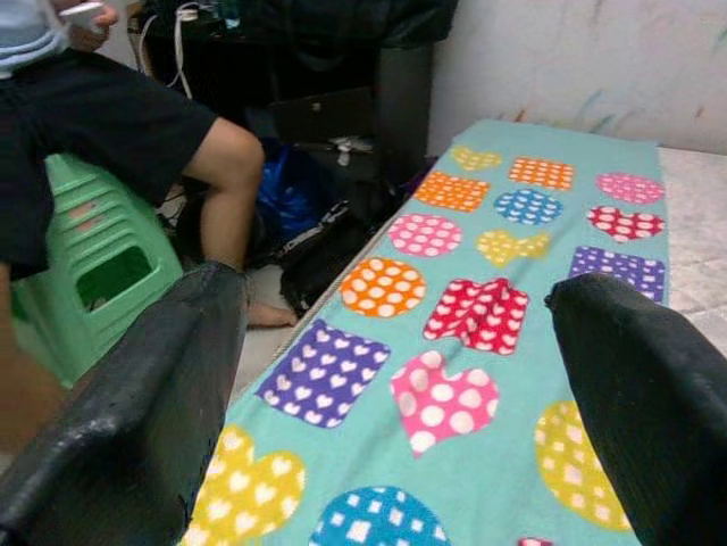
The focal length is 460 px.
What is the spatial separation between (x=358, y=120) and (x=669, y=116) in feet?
2.456

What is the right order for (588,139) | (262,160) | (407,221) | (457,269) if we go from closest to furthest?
(457,269) → (407,221) → (262,160) → (588,139)

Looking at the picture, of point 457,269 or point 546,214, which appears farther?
point 546,214

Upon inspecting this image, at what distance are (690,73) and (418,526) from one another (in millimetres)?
1162

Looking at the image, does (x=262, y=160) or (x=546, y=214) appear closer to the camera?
(x=546, y=214)

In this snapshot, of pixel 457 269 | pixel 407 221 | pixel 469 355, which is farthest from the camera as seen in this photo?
pixel 407 221

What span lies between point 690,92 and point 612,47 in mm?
204

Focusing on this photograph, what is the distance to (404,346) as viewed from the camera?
0.598 m

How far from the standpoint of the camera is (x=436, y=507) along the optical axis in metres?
0.428

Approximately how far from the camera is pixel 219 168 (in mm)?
949

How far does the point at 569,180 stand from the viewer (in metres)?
0.972

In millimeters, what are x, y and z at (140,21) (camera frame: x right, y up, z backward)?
(-586, 642, -1216)

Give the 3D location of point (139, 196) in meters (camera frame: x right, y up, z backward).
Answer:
(-0.440, 0.138, -0.907)

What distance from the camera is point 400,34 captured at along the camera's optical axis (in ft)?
3.135

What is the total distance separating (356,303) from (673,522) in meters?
0.605

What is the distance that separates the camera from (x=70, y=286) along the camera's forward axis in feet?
2.727

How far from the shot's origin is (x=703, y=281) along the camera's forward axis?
2.324 feet

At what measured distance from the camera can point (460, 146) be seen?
1.117 m

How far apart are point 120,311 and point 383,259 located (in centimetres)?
54.5

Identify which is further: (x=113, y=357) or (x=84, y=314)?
(x=84, y=314)

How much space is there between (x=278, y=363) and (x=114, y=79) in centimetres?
63.5

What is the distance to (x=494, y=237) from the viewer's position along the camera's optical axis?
806mm

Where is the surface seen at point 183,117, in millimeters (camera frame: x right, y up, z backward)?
(-348, 287, -893)
